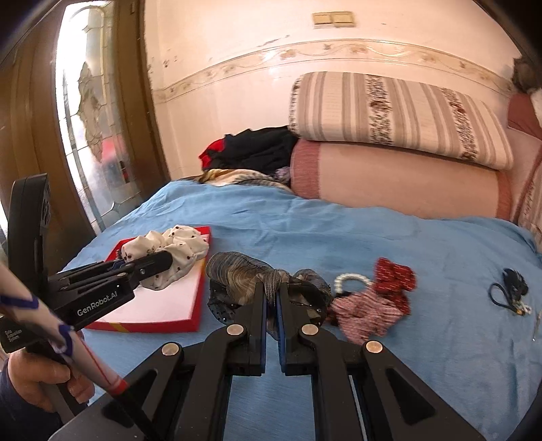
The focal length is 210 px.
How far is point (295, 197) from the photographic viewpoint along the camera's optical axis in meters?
0.62

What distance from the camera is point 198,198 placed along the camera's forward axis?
64.7 centimetres

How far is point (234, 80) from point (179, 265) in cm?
96.5

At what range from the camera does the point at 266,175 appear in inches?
26.76

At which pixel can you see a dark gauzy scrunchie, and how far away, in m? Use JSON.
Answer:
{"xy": [244, 275], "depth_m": 0.130}

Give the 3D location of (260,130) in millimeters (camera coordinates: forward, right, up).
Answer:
(798, -30, 440)

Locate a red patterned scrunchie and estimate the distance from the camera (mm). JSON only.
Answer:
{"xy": [366, 312], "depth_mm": 229}

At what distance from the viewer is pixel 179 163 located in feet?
3.94

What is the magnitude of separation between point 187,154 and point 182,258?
1.16m

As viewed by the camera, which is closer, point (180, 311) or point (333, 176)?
point (180, 311)

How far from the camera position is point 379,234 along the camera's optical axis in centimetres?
41.0

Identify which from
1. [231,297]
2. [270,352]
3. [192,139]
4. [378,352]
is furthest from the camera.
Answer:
[192,139]

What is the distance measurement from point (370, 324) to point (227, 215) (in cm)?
44.3

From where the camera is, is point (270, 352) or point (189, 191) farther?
point (189, 191)

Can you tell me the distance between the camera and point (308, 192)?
624 mm

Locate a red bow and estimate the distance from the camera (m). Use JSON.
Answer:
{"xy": [395, 275], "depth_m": 0.247}

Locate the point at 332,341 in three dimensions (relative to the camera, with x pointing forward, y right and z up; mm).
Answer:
(66, 24, -39)

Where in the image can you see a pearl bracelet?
(352,280)

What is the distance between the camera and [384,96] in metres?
0.43

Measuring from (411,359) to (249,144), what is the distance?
2.667 ft

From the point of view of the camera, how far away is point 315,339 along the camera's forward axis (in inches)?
2.65
